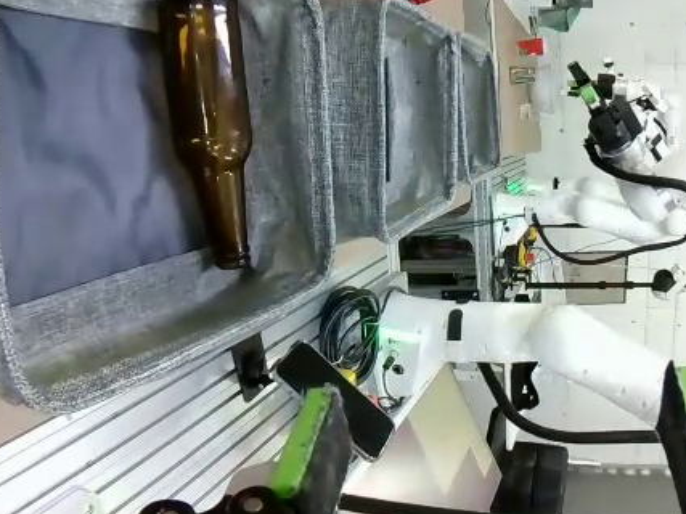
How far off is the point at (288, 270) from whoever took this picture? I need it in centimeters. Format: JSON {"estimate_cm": 45.3}
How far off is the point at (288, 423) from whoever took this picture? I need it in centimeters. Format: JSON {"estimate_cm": 80.3}
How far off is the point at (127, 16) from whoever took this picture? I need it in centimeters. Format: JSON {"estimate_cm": 33.2}
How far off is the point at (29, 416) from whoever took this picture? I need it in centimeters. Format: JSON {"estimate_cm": 28.2}
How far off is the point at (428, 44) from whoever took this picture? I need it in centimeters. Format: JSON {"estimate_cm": 70.3}
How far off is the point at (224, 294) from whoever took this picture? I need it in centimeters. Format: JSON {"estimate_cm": 42.8}
